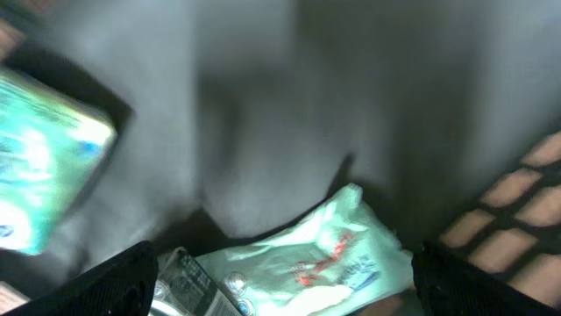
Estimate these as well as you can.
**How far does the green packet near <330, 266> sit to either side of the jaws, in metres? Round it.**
Approximately 0.03 m right.

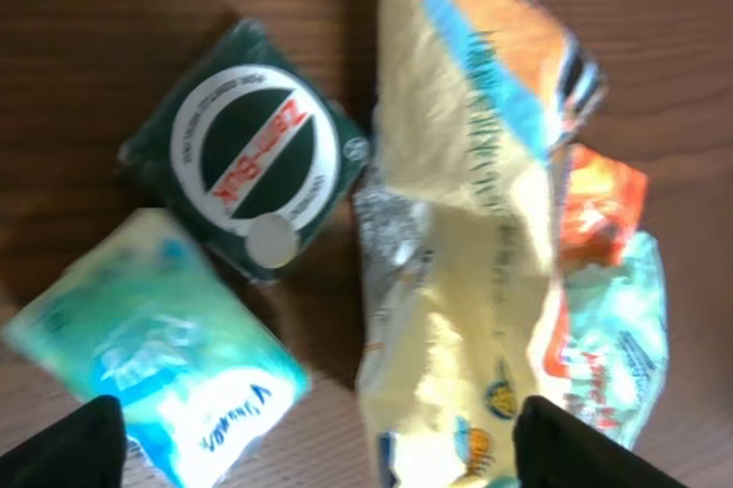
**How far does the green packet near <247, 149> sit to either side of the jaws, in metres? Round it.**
Approximately 0.02 m left.

